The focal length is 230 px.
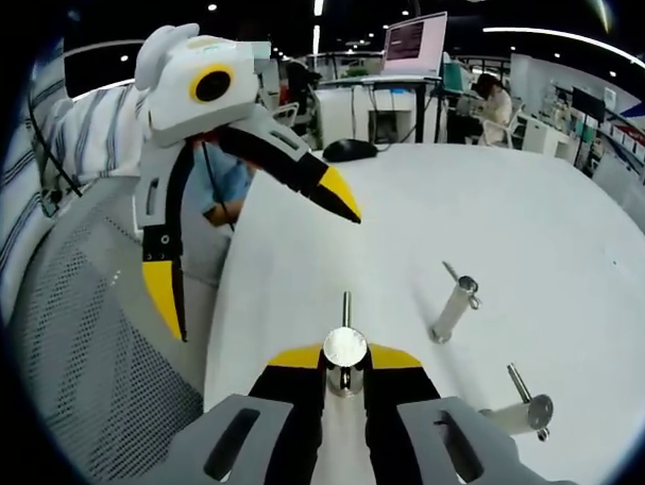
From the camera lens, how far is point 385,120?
77.70 inches

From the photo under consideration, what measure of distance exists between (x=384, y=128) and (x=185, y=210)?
2.277 m

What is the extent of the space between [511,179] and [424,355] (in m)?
0.421

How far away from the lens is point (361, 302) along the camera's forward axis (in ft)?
0.589

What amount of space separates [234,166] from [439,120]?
5.627 feet

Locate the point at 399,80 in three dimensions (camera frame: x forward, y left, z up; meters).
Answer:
(0.448, -0.188, 0.423)

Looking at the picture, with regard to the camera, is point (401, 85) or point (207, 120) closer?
point (207, 120)

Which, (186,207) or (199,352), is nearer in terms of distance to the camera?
(199,352)

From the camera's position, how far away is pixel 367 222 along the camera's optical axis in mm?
260

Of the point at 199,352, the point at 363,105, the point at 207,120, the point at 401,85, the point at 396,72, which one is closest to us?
the point at 207,120

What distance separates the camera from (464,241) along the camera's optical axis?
0.704ft

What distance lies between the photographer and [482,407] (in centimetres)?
9.2

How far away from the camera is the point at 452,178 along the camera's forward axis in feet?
1.089

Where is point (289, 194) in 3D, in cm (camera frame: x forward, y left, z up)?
(33.9, 5.1, 7.4)

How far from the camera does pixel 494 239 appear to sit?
0.210 metres

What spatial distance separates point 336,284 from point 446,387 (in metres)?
0.127

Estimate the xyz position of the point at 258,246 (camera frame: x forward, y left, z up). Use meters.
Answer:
(0.252, 0.073, -0.004)

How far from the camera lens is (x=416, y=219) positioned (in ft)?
0.834

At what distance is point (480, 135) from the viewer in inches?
60.36

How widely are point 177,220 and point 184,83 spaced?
0.271 feet

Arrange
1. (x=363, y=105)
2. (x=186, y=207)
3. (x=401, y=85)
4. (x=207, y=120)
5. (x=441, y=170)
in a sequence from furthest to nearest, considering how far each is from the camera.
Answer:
(x=363, y=105), (x=401, y=85), (x=441, y=170), (x=186, y=207), (x=207, y=120)

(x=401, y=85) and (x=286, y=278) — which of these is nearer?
(x=286, y=278)
